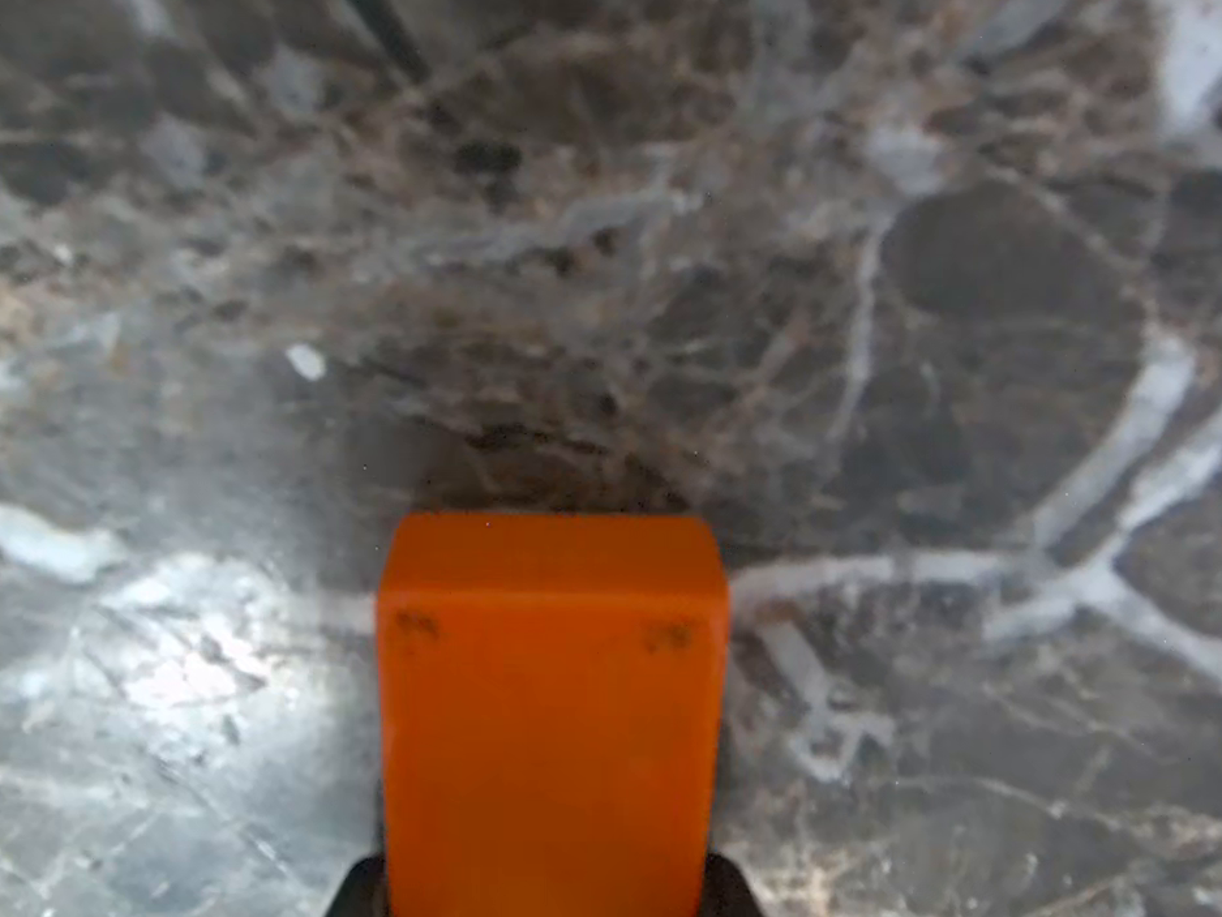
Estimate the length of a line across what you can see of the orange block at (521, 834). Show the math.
Physical size: about 2.8 cm
Opposite edges: (386, 834), (707, 834)
Apparent size = 707 - 386 = 321 px
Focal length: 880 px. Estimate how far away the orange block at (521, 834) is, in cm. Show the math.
Depth = focal length * physical size / apparent size = 880 * 2.8 / 321 = 7.7 cm
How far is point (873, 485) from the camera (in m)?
0.085
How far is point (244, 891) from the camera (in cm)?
10.0
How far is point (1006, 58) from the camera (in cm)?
7.3
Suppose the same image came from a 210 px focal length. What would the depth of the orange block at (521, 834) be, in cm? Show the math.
Depth = focal length * physical size / apparent size = 210 * 2.8 / 321 = 1.8 cm
